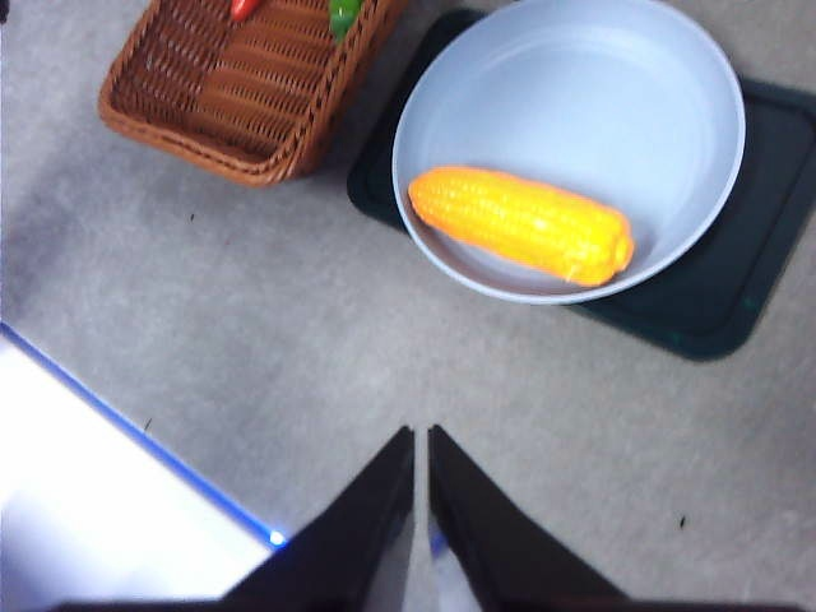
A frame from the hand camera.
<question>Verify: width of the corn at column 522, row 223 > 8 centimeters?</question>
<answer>No</answer>
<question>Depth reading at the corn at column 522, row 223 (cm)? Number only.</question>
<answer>31.2</answer>
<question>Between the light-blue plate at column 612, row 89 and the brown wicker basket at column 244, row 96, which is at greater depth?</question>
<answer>brown wicker basket</answer>
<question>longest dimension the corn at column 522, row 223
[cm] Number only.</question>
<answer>13.9</answer>
